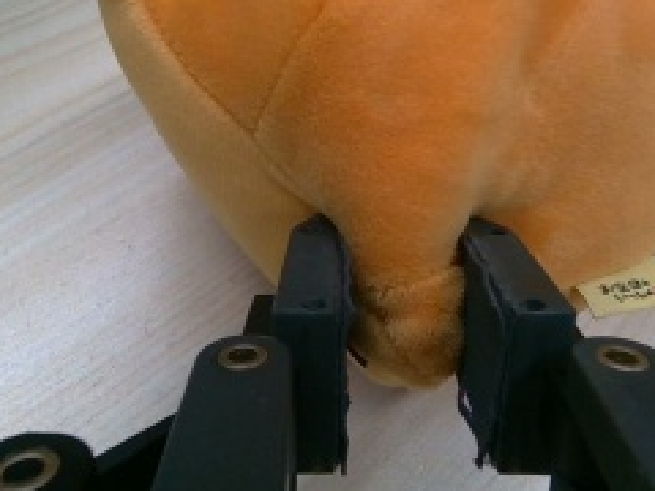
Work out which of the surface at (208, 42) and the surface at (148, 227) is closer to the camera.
the surface at (208, 42)
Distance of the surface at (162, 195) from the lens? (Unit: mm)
161 mm
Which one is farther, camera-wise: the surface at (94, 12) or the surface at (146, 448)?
the surface at (94, 12)
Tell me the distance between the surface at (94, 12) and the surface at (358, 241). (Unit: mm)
156 mm
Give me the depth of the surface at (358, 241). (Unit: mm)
88 mm
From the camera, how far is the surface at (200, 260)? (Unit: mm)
152 mm
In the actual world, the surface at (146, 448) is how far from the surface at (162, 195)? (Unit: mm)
103 mm
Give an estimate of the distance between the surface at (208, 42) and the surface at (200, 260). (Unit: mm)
78 mm
